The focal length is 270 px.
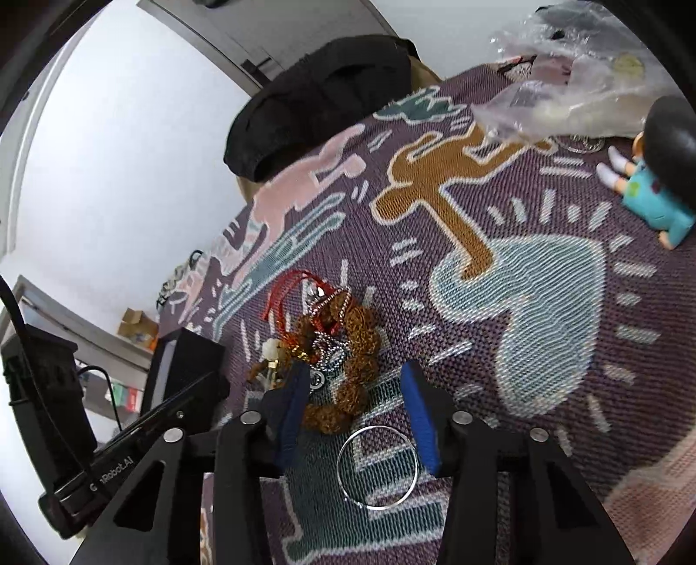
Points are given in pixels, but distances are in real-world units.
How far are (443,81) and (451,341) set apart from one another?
36.6 cm

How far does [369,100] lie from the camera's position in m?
0.40

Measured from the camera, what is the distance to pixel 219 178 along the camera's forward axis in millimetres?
1389

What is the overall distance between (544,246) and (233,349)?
291mm

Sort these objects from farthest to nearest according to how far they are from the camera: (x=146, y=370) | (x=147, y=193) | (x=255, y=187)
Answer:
(x=146, y=370), (x=147, y=193), (x=255, y=187)

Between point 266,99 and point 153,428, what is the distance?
0.61 m

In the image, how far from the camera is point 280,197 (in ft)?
1.18

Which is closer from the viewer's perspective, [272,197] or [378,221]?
[378,221]

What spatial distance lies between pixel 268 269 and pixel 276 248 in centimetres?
3.1

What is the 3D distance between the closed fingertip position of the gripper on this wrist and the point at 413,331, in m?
0.05

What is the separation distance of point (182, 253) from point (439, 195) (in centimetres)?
199.6

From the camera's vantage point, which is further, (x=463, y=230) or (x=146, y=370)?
(x=146, y=370)

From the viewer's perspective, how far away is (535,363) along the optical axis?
0.344 feet

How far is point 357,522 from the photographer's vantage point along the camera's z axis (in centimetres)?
11.2

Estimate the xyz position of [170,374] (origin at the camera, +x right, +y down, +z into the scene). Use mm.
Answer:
(-177, 74, 210)

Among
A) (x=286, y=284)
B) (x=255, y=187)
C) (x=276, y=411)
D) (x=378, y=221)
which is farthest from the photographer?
(x=255, y=187)

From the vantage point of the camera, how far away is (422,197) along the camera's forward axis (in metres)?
0.20

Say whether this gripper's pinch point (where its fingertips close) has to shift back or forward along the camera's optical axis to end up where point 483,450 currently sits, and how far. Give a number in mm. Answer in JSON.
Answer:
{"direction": "back", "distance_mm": 69}

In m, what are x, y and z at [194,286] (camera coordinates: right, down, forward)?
(-0.293, -0.024, 0.437)

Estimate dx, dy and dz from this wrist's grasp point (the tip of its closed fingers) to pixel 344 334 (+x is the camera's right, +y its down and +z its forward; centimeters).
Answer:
(-0.6, -1.2, 5.6)

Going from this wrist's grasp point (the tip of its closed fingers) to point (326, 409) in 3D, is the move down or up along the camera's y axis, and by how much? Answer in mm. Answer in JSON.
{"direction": "down", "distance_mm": 28}

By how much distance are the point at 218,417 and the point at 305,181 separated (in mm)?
318

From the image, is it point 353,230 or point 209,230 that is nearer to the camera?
point 353,230

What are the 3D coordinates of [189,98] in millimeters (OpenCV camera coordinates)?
(-907, -1117, 957)

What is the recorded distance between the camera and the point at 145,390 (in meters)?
0.25

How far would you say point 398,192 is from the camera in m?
0.22

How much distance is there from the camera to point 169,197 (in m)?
1.35
